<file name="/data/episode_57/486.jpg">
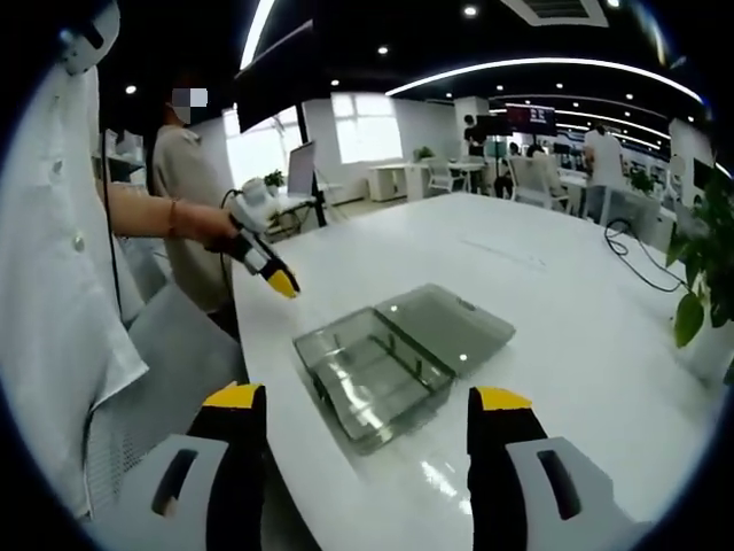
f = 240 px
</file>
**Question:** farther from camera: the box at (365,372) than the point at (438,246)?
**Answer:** no

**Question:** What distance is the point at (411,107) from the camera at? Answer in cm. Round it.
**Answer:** Approximately 478 cm.

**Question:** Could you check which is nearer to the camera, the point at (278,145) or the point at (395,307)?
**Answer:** The closer one is the point at (395,307).

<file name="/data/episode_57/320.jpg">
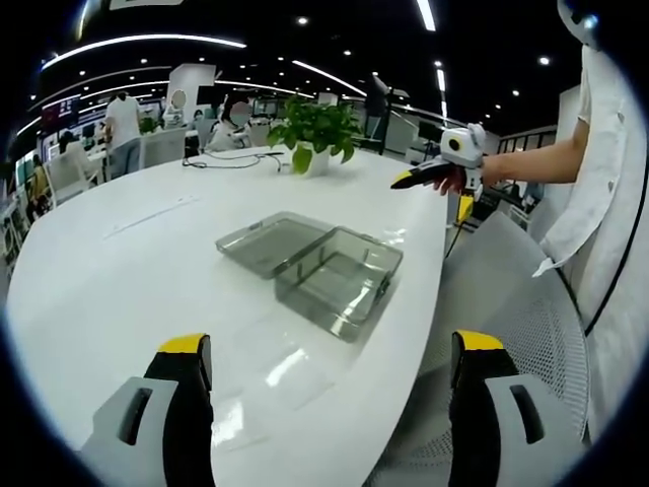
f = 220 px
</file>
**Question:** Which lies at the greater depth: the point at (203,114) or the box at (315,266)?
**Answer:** The point at (203,114) is the farther one.

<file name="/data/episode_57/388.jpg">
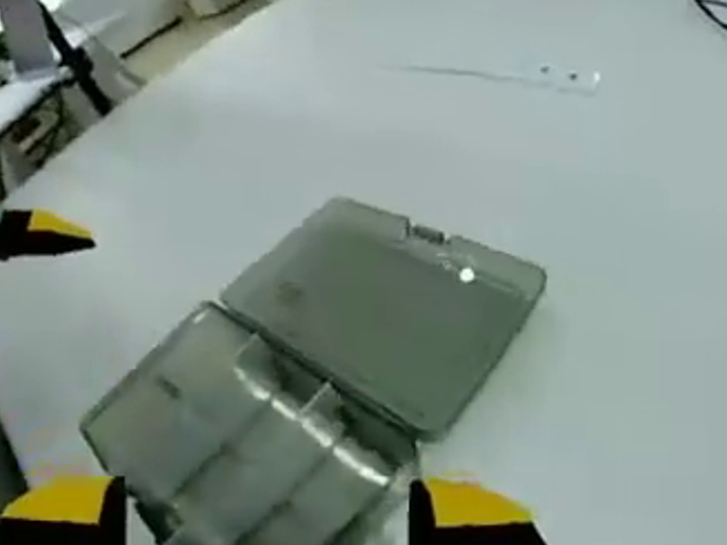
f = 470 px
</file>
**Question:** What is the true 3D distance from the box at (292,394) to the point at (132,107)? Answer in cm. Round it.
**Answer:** Around 66 cm, point to point.

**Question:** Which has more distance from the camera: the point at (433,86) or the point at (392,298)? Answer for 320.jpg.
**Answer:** I'd go with the point at (433,86).

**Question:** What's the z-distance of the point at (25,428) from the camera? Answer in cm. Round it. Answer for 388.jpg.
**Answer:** About 29 cm from the camera.

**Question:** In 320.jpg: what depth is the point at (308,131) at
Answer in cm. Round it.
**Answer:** Roughly 64 cm from the viewpoint.

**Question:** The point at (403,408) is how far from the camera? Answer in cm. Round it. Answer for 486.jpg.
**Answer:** Its depth is about 23 cm.

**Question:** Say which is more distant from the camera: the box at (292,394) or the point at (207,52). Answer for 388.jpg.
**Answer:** the point at (207,52)

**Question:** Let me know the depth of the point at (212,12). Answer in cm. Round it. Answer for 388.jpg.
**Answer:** It's about 404 cm away.

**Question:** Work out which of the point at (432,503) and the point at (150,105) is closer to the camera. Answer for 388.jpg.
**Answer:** It looks like the point at (432,503) is nearer.

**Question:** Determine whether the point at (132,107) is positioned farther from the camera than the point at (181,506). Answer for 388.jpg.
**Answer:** yes

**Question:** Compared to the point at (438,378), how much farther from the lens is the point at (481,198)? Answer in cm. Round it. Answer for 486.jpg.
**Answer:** Something like 84 cm.

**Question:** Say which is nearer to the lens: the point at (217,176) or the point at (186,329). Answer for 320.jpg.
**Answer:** The point at (186,329) is nearer the lens.

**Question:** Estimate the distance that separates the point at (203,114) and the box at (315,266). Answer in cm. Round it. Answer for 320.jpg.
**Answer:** Approximately 400 cm.

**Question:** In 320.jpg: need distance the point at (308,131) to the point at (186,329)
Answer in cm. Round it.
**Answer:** approx 66 cm

